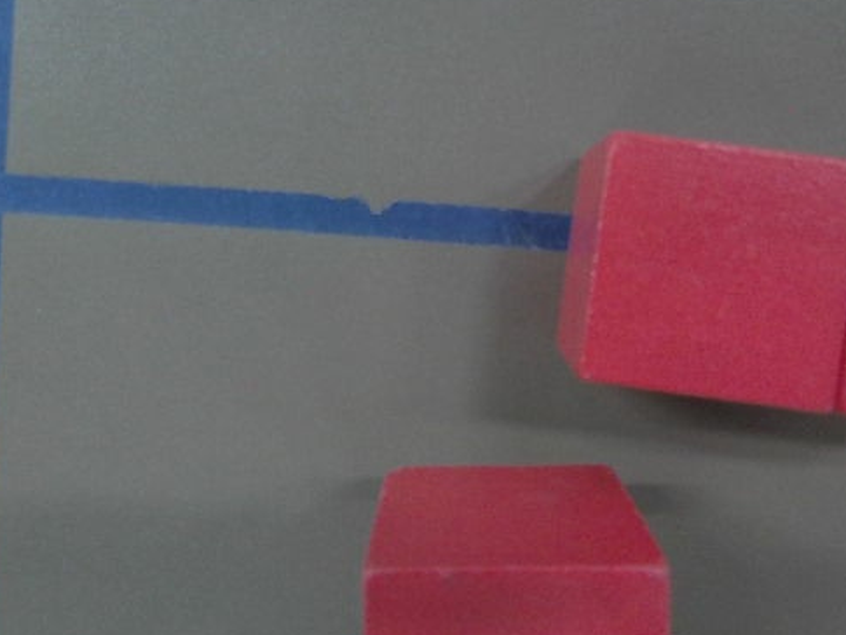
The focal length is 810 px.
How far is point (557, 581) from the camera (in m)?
0.135
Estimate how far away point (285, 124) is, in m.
0.211
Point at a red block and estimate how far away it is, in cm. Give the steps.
Location: (501, 560)
Edges: (367, 561), (663, 561)
Size in the image = 663 - 367 = 296 px
Actual size ~ 5.0 cm
Depth = focal length * actual size / size in the image = 810 * 5.0 / 296 = 13.7 cm
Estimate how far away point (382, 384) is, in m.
0.211
